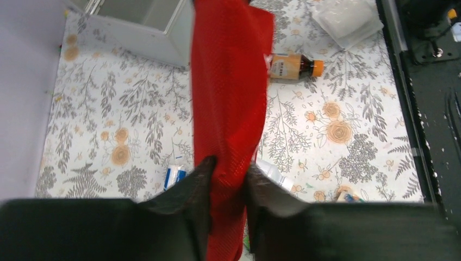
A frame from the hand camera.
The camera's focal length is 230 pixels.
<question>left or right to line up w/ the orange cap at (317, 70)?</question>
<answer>Right.</answer>
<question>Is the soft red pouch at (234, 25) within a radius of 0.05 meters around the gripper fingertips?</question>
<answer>No.</answer>
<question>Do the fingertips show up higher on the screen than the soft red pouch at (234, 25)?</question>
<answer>No.</answer>
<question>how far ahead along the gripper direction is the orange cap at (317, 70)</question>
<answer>Approximately 26.6 centimeters.</answer>
